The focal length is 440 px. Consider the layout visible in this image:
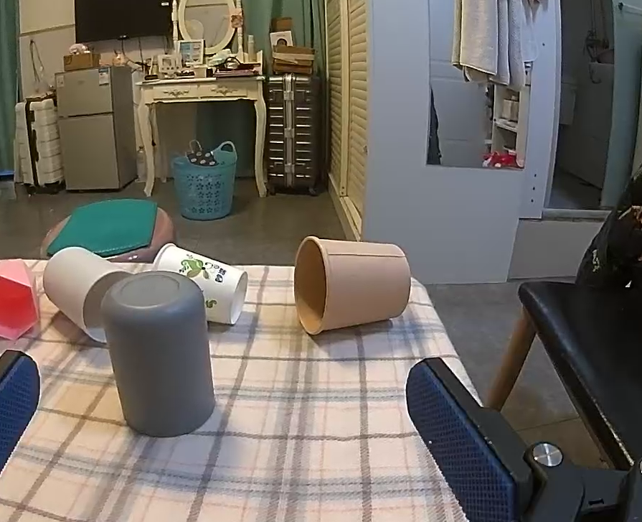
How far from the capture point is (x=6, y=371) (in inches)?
3.22

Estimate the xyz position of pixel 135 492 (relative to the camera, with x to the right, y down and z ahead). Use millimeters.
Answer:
(-107, 148, 232)

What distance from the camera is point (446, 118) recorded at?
1.430 meters

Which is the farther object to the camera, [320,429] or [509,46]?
[509,46]

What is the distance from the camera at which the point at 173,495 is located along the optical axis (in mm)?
235

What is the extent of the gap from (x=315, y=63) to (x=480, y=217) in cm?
147.1

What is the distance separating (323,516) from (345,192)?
2.038m

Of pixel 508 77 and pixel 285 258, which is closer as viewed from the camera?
pixel 508 77

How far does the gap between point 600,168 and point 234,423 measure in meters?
2.725

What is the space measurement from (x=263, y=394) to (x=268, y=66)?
8.477 ft

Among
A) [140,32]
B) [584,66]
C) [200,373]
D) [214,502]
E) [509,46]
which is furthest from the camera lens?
[140,32]

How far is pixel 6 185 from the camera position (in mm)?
2692

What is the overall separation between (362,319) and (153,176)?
2484 mm

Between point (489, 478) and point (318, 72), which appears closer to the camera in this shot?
point (489, 478)

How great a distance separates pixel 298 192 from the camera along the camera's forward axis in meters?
2.719

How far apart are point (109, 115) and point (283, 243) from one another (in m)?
1.456

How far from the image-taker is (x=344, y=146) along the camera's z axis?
2186 mm

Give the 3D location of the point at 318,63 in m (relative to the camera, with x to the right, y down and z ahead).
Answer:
(0.020, -1.242, 2.624)

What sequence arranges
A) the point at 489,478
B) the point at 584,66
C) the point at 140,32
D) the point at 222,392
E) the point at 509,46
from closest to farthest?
the point at 489,478 < the point at 222,392 < the point at 509,46 < the point at 584,66 < the point at 140,32

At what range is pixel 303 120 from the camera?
2476 millimetres

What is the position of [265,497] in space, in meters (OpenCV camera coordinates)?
(-0.028, 0.145, 0.244)

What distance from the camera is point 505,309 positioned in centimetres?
152.3

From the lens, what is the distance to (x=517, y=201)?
60.81 inches
